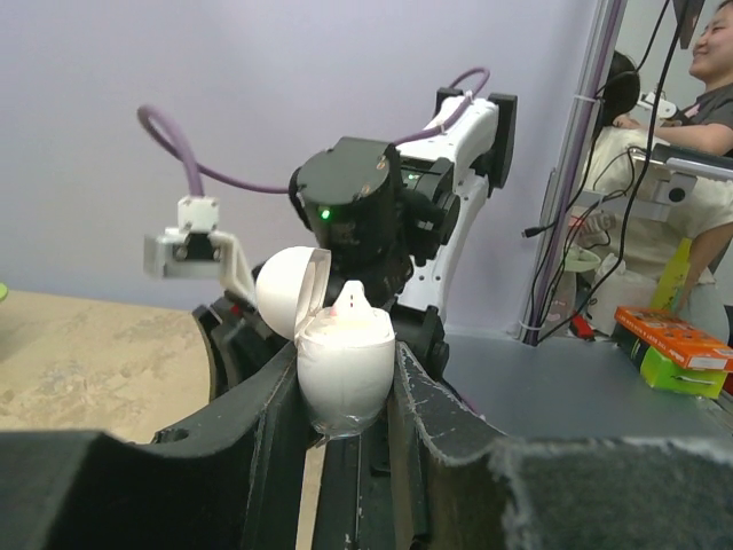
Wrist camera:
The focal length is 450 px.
What distance is the white charging case at (345, 361) from the camera at?
4.0 in
Straight-line distance, the spot at pixel (523, 228) to the spot at pixel (553, 45)?
11.1 in
Can you tell how far the spot at pixel (511, 97) is from the camera?
19.8 in
Can you measure the spot at pixel (261, 398) to the white charging case at (345, 361)?
0.8 in
Which is at a greater distance from the camera, the spot at pixel (707, 78) or the spot at pixel (261, 398)?
the spot at pixel (707, 78)
